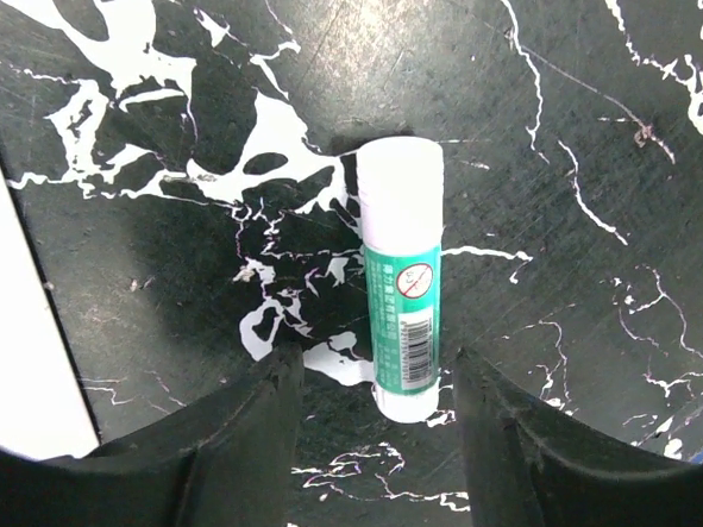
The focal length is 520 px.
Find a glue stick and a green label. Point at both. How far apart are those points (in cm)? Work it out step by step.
Glue stick: pixel (401, 175), depth ≈ 11.2 cm
Green label: pixel (405, 276), depth ≈ 12.6 cm
Gap in the image plane ≈ 2.2 cm
Depth gap = 12.6 - 11.2 = 1.4 cm
Straight-line distance = sqrt(gap in the image plane^2 + depth gap^2) = sqrt(2.2^2 + 1.4^2) = 2.6 cm
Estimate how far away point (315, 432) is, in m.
0.172
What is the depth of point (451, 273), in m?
0.155
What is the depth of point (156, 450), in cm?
7.3
